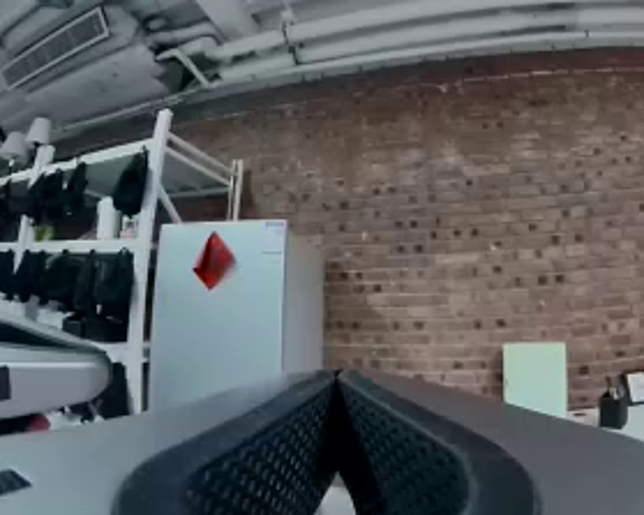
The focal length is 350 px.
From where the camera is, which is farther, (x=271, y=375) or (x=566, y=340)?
(x=566, y=340)

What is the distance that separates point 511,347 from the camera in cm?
132.2

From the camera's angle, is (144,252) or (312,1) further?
(312,1)

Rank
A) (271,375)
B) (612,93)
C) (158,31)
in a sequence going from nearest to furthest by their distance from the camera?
(271,375) → (612,93) → (158,31)

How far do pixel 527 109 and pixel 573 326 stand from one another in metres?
1.072

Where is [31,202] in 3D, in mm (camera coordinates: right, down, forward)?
(-1436, -218, 1456)

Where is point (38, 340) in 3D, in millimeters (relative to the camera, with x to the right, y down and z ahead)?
(-176, 57, 189)

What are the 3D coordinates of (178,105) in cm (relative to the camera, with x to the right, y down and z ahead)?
(-98.7, -99.9, 214.2)

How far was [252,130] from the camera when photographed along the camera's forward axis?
1932 mm

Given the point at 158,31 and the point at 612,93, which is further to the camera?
the point at 158,31

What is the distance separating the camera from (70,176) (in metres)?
1.448

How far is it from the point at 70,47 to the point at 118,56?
31.0 cm

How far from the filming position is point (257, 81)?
192.8 centimetres

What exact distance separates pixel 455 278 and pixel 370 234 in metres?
0.449

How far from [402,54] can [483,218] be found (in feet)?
2.974

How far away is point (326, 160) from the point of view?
69.58 inches

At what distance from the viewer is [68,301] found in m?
1.317

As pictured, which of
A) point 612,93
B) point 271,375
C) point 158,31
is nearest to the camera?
point 271,375

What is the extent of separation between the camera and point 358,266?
166.4cm

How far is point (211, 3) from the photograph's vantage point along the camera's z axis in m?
1.474

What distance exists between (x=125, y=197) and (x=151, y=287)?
1.153 feet

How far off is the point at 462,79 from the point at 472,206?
0.700 m

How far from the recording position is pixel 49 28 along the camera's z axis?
5.302 feet
